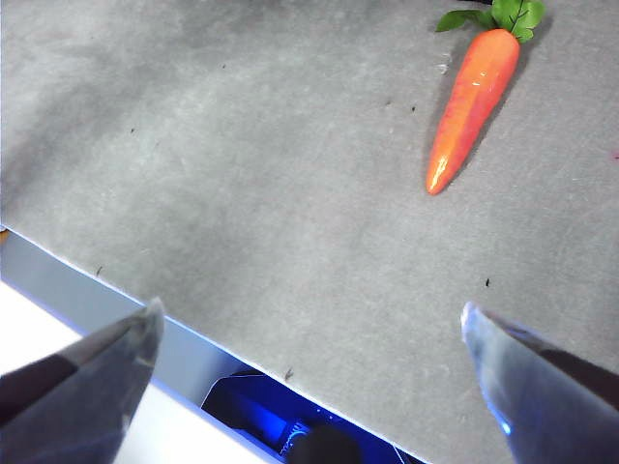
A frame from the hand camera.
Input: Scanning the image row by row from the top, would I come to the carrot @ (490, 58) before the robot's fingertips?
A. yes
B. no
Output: A.
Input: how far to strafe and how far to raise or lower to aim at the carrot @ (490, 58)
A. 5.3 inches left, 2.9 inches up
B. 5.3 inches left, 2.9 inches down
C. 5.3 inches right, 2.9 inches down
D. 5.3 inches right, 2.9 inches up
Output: D.
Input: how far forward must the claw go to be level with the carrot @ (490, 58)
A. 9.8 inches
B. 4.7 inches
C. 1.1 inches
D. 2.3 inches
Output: A.
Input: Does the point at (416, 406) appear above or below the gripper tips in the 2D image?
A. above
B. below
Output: B.
